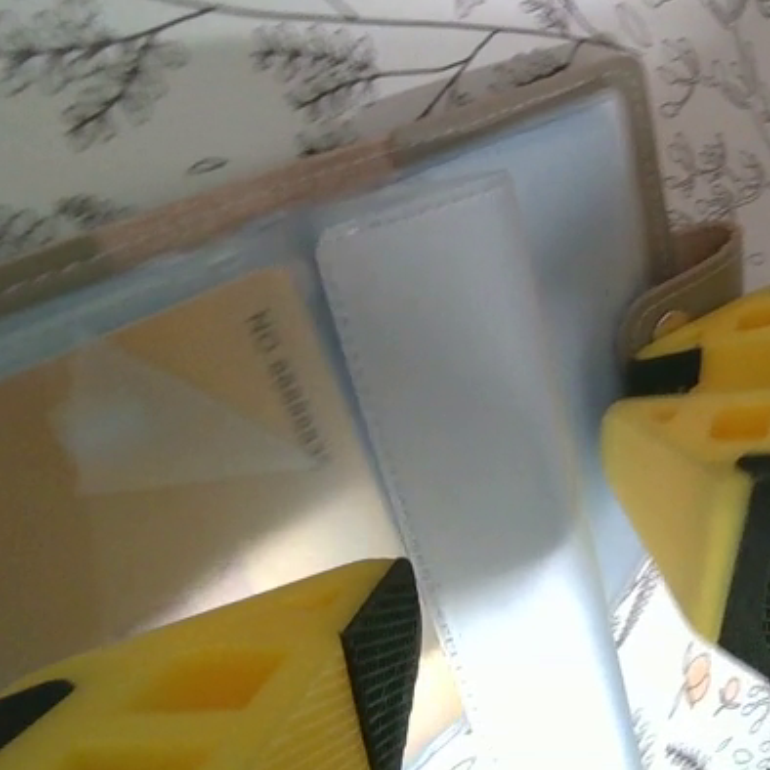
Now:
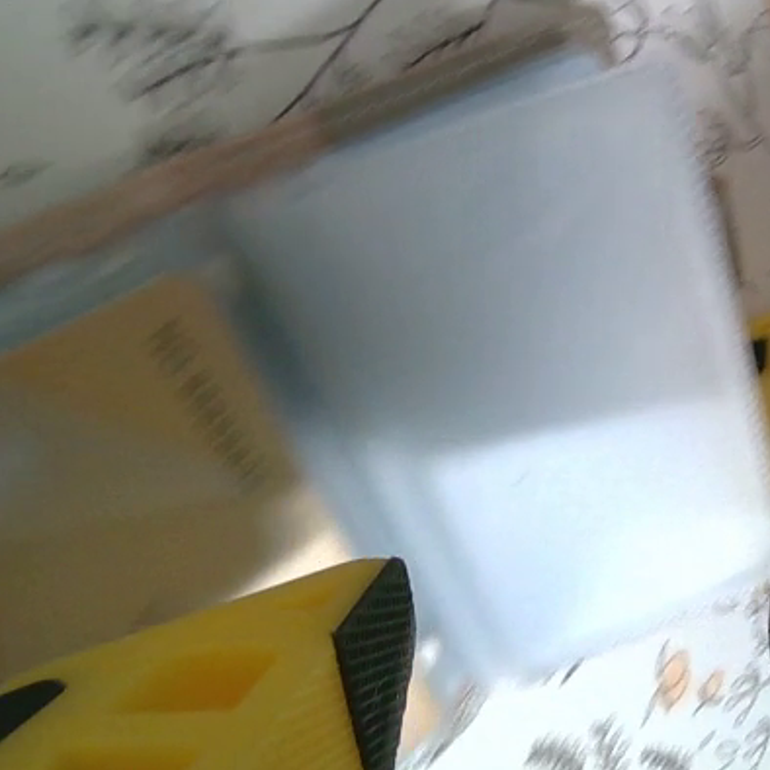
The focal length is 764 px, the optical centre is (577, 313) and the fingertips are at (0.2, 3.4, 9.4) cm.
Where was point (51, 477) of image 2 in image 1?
[162, 437]
